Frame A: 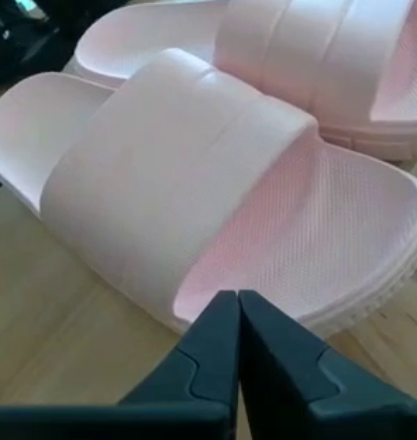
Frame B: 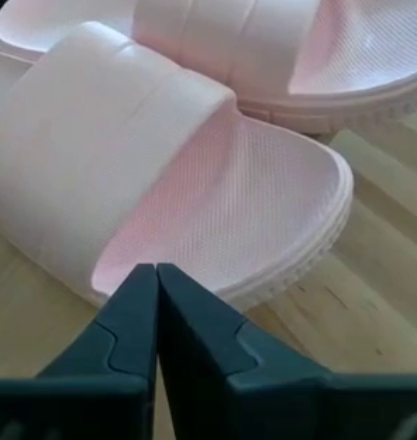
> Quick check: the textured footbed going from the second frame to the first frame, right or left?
right
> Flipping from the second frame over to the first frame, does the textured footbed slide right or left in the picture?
right
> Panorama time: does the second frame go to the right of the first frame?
yes
